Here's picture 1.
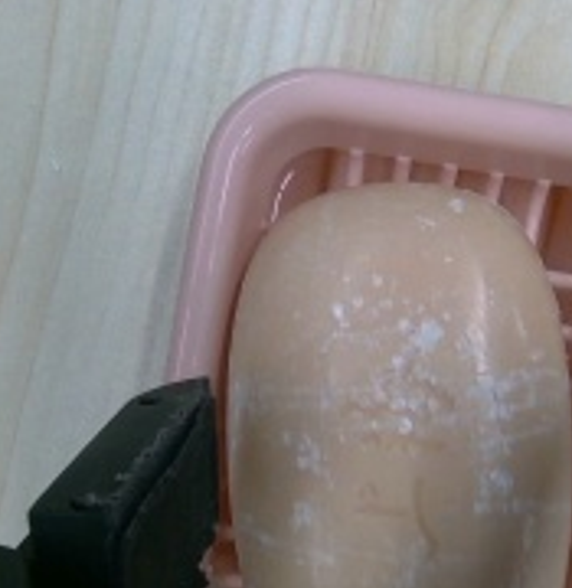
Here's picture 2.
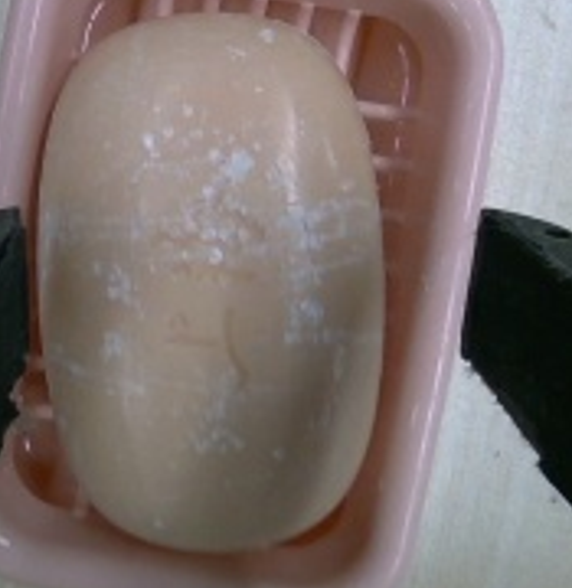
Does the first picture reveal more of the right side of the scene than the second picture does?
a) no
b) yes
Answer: a
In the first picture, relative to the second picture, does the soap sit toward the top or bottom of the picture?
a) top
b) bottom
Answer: b
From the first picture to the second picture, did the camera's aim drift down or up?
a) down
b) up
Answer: a
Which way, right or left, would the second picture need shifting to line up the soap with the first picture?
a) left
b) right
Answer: b
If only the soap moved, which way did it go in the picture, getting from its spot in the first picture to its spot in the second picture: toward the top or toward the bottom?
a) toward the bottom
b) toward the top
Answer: b
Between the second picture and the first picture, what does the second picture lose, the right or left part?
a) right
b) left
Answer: b
